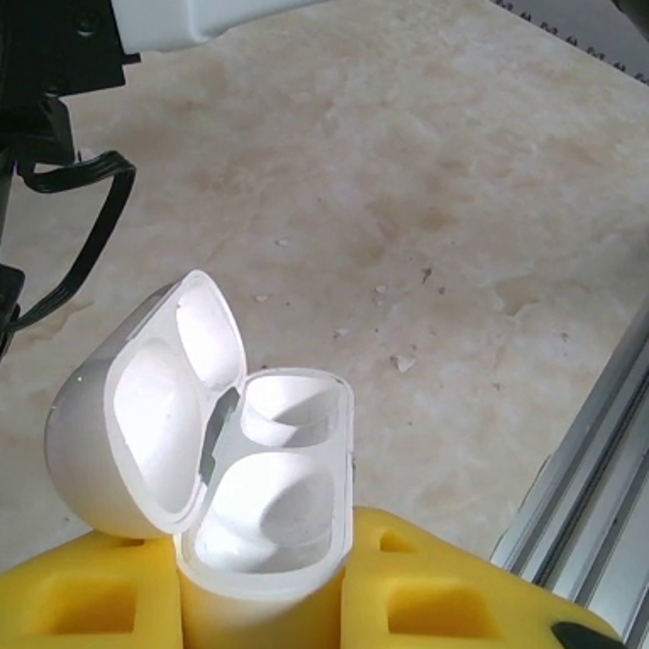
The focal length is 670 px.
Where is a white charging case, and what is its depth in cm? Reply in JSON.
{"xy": [195, 451], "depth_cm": 8.8}
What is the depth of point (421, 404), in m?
0.398
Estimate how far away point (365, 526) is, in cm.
8.0
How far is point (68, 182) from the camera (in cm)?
20.2
